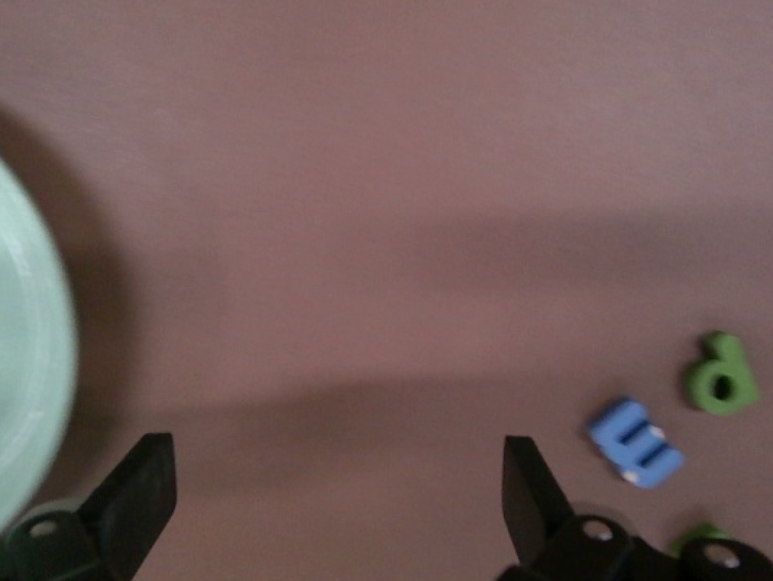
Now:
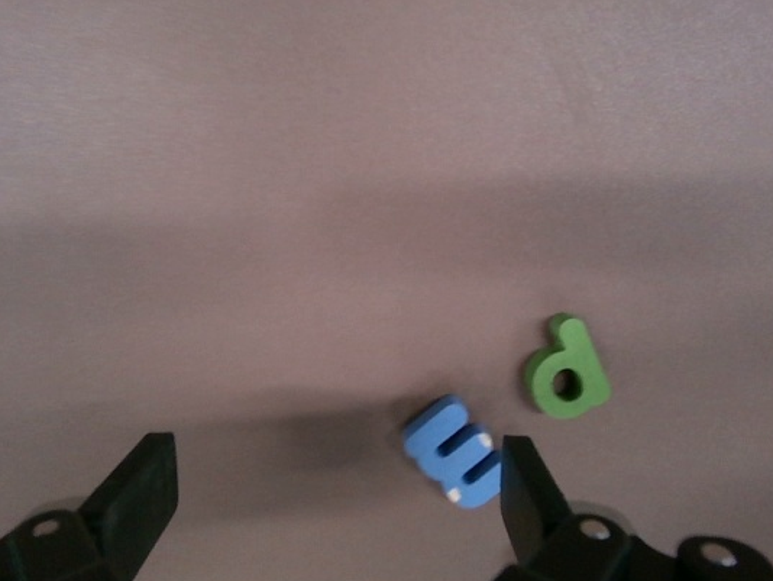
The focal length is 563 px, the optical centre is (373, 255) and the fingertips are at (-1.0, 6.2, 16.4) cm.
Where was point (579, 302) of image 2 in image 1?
[731, 320]
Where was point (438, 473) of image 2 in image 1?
[619, 457]
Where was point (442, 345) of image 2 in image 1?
[620, 354]
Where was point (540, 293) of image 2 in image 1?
[694, 312]
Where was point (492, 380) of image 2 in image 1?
[659, 383]
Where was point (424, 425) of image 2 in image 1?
[607, 418]
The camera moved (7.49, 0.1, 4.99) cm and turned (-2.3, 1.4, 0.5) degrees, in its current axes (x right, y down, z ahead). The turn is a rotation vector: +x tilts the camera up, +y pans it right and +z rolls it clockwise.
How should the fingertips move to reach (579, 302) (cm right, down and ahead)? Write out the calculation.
Same point in image 1: (731, 320)
Lens distortion: small
With the camera's turn undone = (731, 320) rotated by (2.3, -1.4, -0.5) degrees = (711, 293)
Shift in x = 711 - 579 = 132 px
Pixels from centre = 711 - 373 = 338 px
Depth = (focal length * move right - pixels from centre * move ahead) / shift = (563 * 7.49 - 338 * 4.99) / 132 = (4216.87 - 1686.62) / 132 = 2530.25 / 132 = 19.2 cm
Right of the camera = (x - centre x) * depth / focal length = (579 - 373) * 19.2 / 563 = 7.0 cm
Down from the camera = (y - centre y) * depth / focal length = (302 - 255) * 19.2 / 563 = 1.6 cm
Offset = (right, down, depth) - fingertips = (7.0, 1.6, 19.2) - (-1.0, 6.2, 16.4) = (8.0, -4.6, 2.8) cm
Between the fingers? no
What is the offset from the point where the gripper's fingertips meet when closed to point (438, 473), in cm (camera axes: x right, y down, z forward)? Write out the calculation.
Same point in image 1: (619, 457)
Lens distortion: small
With the camera's turn undone = (619, 457) rotated by (2.3, -1.4, -0.5) degrees = (601, 428)
Shift in x = 601 - 438 = 163 px
Pixels from centre = 601 - 373 = 228 px
Depth = (focal length * move right - pixels from centre * move ahead) / shift = (563 * 7.49 - 228 * 4.99) / 163 = (4216.87 - 1137.72) / 163 = 3079.15 / 163 = 18.9 cm
Right of the camera = (x - centre x) * depth / focal length = (438 - 373) * 18.9 / 563 = 2.2 cm
Down from the camera = (y - centre y) * depth / focal length = (473 - 255) * 18.9 / 563 = 7.3 cm
Offset = (right, down, depth) - fingertips = (2.2, 7.3, 18.9) - (-1.0, 6.2, 16.4) = (3.2, 1.1, 2.5) cm
Between the fingers? no
